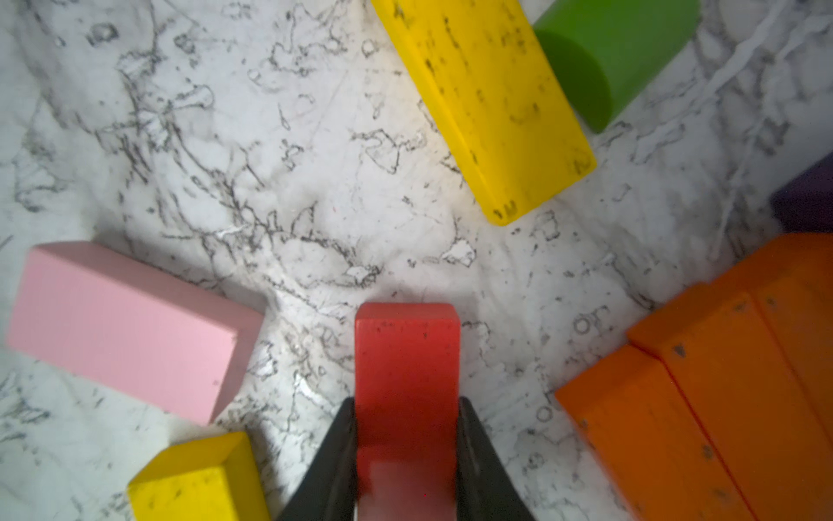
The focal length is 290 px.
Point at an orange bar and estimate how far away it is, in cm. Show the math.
Position in the image: (623, 402)
Edges: (613, 480), (698, 425)
Apparent span = sqrt((698 - 613)^2 + (480 - 425)^2) = 101 px
True span: about 2.8 cm
Distance from the camera = focal length * true span / apparent span = 290 * 2.8 / 101 = 8.0 cm
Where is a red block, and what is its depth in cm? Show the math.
Position in the image: (406, 335)
Edges: (355, 411), (457, 413)
Apparent span = sqrt((457 - 355)^2 + (413 - 411)^2) = 102 px
True span: about 2.9 cm
Distance from the camera = focal length * true span / apparent span = 290 * 2.9 / 102 = 8.2 cm
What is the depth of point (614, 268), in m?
0.094
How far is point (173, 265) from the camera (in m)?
0.093
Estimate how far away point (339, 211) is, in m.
0.092
